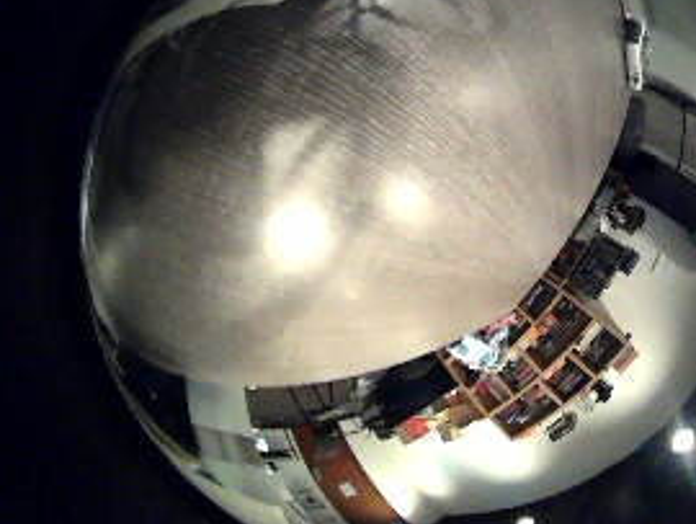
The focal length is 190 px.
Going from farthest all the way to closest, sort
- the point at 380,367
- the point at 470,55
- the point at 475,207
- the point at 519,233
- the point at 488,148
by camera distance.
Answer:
the point at 380,367
the point at 519,233
the point at 475,207
the point at 488,148
the point at 470,55

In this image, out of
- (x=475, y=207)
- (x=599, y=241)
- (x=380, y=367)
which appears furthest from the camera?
(x=599, y=241)

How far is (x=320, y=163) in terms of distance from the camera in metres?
0.074

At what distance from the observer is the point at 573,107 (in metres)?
0.054

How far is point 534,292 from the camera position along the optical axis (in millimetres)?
1189

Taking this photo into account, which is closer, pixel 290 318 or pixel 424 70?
pixel 424 70

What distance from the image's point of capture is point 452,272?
14.8 cm

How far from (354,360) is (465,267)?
14.0 cm

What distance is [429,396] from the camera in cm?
199.4

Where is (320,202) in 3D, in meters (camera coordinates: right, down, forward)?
(-0.013, -0.025, 0.085)

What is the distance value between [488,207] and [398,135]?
9.3 cm

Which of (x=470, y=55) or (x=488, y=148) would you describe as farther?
(x=488, y=148)

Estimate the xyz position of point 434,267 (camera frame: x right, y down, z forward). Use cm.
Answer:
(6.3, 0.6, 13.5)

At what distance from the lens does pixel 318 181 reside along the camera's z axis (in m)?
0.079

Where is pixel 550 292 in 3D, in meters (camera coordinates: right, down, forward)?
(1.811, 0.421, 1.163)

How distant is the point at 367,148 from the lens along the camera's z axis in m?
0.073

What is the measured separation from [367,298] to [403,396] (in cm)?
258.1

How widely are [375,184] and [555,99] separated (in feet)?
0.547

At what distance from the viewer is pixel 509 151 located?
82 millimetres

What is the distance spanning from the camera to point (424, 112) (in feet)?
0.210

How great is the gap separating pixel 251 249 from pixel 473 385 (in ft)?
7.885

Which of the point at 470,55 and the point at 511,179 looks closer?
the point at 470,55

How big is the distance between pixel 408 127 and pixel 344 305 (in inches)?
4.39
